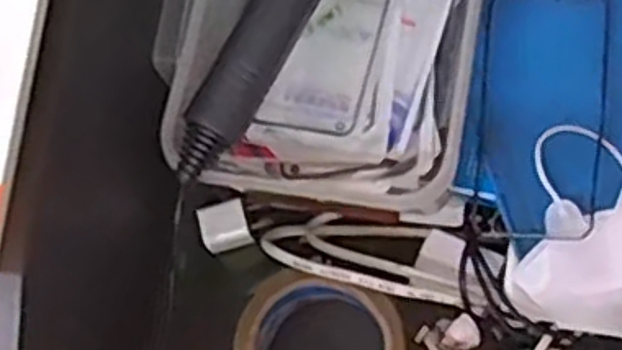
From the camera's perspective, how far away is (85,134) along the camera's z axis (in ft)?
1.65

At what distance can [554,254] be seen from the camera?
54.2 cm

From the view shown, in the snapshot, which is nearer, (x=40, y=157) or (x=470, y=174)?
(x=40, y=157)

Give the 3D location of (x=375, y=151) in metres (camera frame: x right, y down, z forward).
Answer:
(0.036, -0.013, 0.534)

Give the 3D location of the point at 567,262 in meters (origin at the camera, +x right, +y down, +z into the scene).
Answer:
(0.149, 0.051, 0.544)

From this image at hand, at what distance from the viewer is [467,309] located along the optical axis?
0.56 metres

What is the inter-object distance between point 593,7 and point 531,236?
14.3cm

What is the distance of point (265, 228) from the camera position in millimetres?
621

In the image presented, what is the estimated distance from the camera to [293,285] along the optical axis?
57.0cm

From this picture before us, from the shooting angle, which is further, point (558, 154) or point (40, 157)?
point (558, 154)

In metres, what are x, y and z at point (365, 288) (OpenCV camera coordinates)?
(0.032, 0.066, 0.556)

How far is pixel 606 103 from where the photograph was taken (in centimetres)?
55.5

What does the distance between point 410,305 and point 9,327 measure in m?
0.22

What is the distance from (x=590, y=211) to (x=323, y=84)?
0.571ft

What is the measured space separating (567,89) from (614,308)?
0.433 ft

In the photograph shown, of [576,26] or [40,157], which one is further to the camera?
[576,26]

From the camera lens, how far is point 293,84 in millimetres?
563

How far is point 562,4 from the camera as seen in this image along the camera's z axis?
0.56 metres

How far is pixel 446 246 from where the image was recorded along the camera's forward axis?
1.904 ft

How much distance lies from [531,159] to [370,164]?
0.10m
